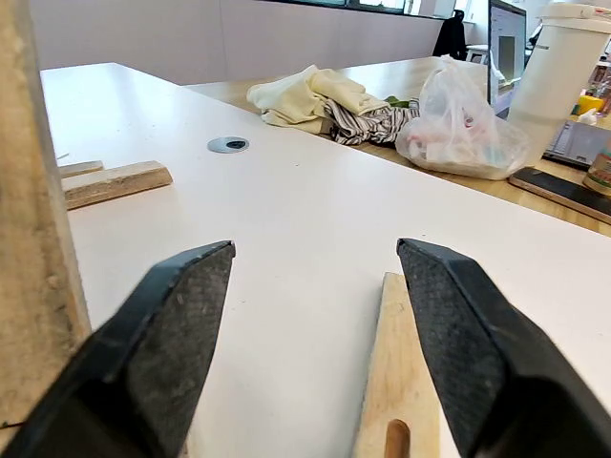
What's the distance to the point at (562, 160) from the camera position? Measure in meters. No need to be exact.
0.52m

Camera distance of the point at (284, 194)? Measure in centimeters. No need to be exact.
33cm

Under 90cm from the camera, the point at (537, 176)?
Yes

